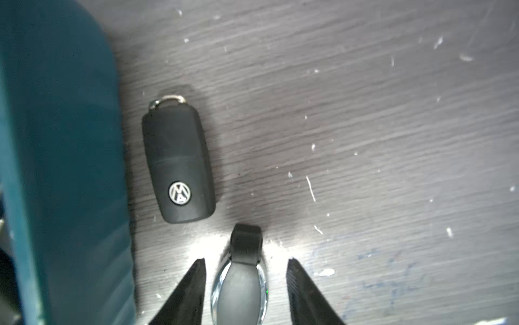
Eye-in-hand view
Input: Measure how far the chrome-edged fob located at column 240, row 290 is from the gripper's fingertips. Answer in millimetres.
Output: 23 millimetres.
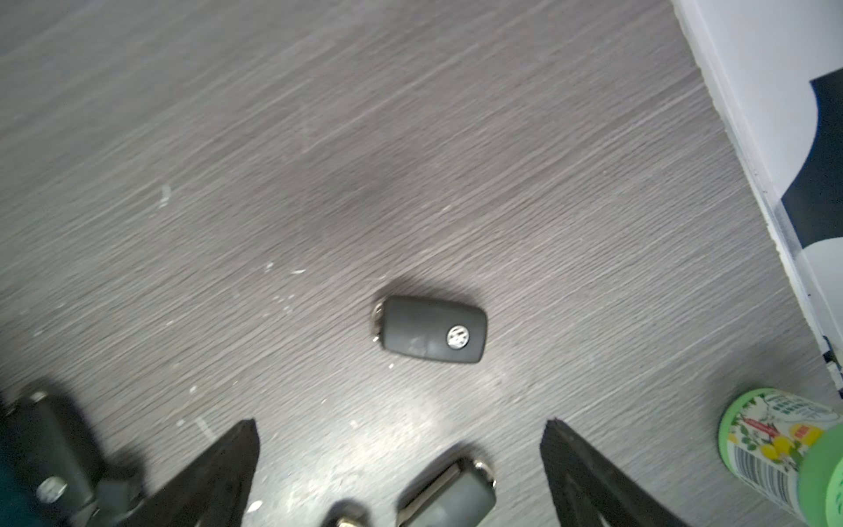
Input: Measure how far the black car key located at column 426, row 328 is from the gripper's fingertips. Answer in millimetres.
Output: 81 millimetres.
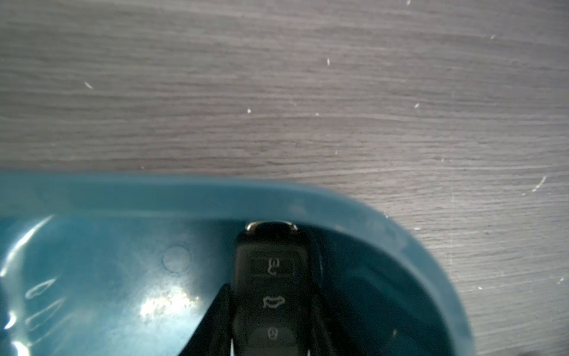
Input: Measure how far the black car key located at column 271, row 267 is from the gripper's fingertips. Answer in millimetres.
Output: 26 millimetres.
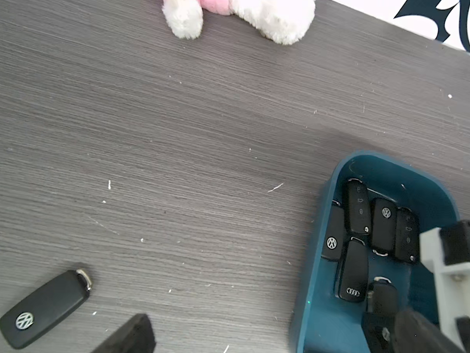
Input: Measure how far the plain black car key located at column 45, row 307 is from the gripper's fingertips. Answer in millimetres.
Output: 246 millimetres.
